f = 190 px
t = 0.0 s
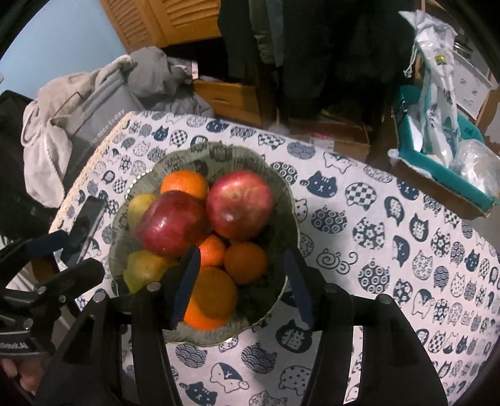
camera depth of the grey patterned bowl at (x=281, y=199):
194 millimeters
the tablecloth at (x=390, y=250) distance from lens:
162 millimeters
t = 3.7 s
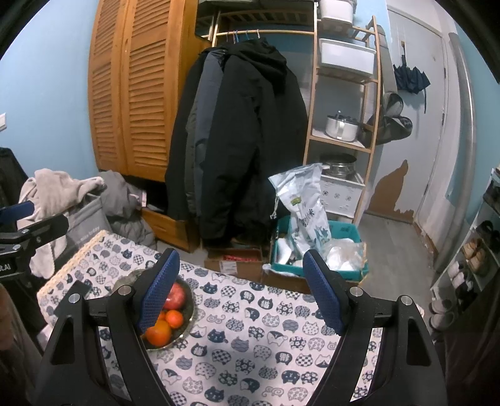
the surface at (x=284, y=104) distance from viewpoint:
726 millimeters
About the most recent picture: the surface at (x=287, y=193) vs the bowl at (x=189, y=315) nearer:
the bowl at (x=189, y=315)
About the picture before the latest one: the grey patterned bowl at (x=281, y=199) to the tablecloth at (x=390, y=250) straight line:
141 millimeters
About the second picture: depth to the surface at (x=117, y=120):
783 millimeters
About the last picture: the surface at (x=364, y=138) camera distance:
743 millimeters
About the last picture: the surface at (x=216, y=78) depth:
570 millimeters
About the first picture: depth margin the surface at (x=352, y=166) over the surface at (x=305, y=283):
139 millimeters
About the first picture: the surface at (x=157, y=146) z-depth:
335 millimeters
